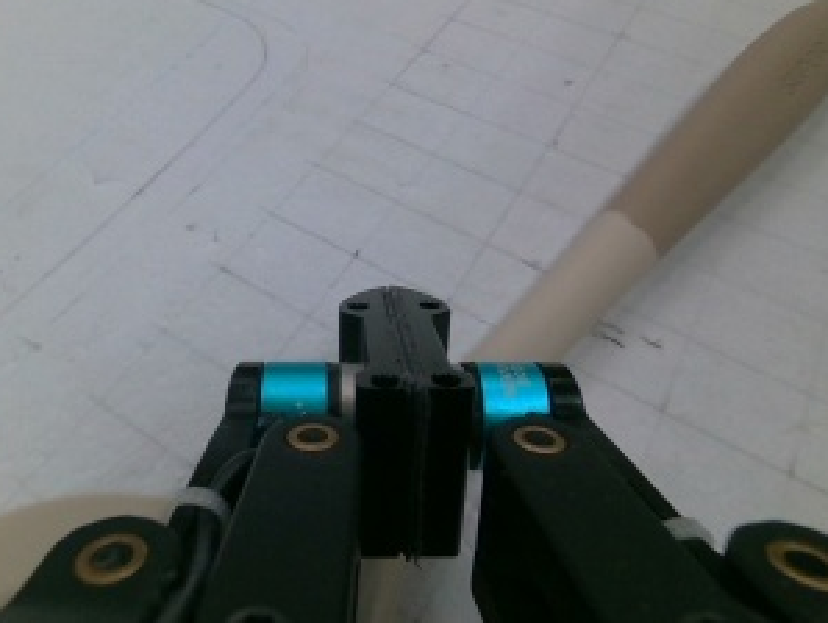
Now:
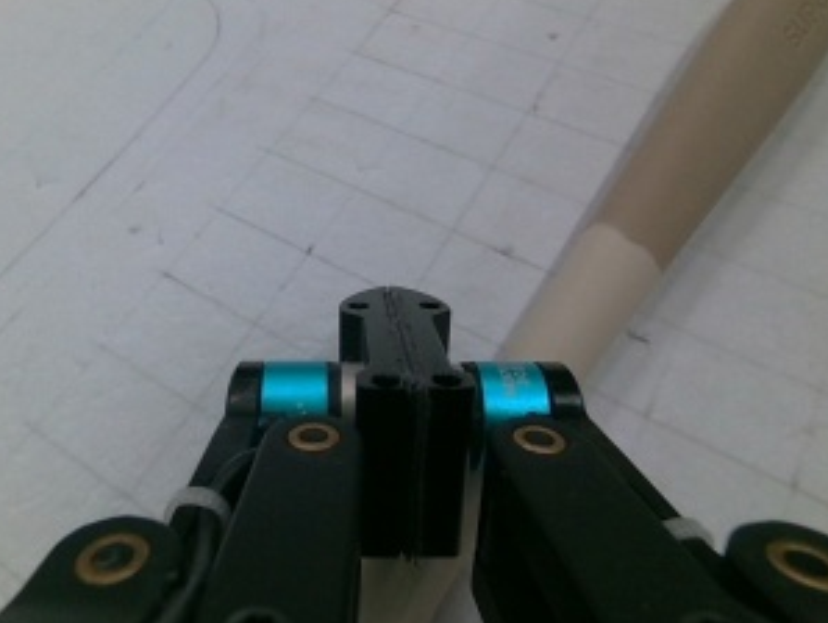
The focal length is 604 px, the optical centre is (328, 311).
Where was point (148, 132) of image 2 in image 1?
[202, 141]
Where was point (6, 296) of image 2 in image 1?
[69, 280]
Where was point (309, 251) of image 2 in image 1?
[356, 255]
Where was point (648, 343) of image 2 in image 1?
[661, 348]
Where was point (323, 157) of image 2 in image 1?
[366, 173]
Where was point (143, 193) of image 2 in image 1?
[198, 195]
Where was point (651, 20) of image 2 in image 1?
[653, 75]
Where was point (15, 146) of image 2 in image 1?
[73, 146]
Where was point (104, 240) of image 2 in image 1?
[162, 235]
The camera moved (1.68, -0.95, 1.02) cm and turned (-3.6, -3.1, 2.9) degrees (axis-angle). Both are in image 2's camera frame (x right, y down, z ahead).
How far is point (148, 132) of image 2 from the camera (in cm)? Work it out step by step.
Same point in image 1: (202, 141)
Lens distortion: small
Corrected for the turn = (202, 141) rotated by (3.6, 3.1, -2.9) degrees = (224, 107)
Disparity in x = 224 − 148 = 76 px
Pixels from centre = 224 − 328 = -104 px
Depth = (focal length × move right − pixels from centre × move ahead) ÷ disparity = (604 × 1.68 − (-104) × 1.02) ÷ 76 = (1014.72 − (-106.08)) ÷ 76 = 1120.8 ÷ 76 = 14.7 cm
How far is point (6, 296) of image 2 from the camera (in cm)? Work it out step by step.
Same point in image 1: (69, 280)
Lens distortion: small
Corrected for the turn = (69, 280) rotated by (3.6, 3.1, -2.9) degrees = (104, 255)
Disparity in x = 104 − 6 = 98 px
Pixels from centre = 104 − 328 = -224 px
Depth = (focal length × move right − pixels from centre × move ahead) ÷ disparity = (604 × 1.68 − (-224) × 1.02) ÷ 98 = (1014.72 − (-228.48)) ÷ 98 = 1243.2 ÷ 98 = 12.7 cm
